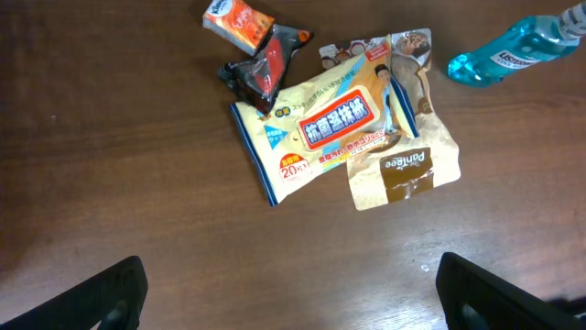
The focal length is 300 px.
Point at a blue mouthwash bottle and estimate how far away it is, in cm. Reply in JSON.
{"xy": [542, 39], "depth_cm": 32.2}
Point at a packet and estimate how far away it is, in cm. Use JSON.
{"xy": [241, 24], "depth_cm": 35.9}
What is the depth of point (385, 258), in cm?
41.0
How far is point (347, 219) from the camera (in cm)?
40.3
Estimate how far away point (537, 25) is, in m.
0.322
